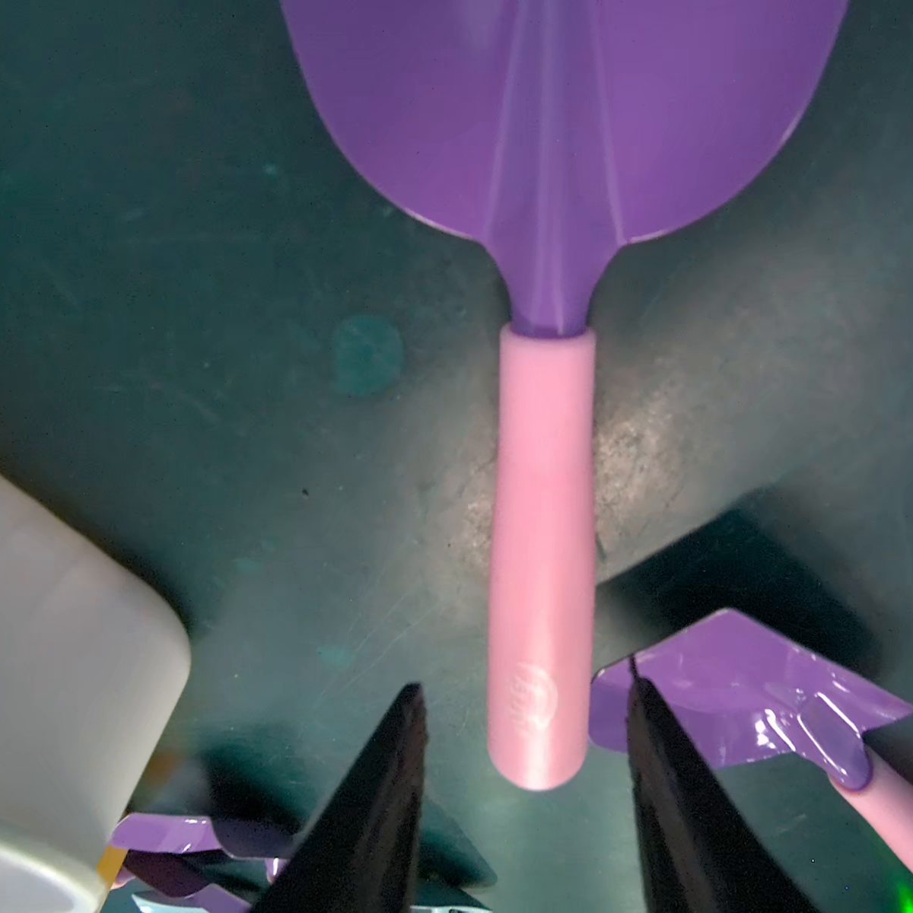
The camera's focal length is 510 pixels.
alignment offset from the gripper's centerline to the purple shovel at (x=554, y=118) (mm)	right 5 / up 93
fingertip approach distance the purple shovel at (x=554, y=118) (mm)	25
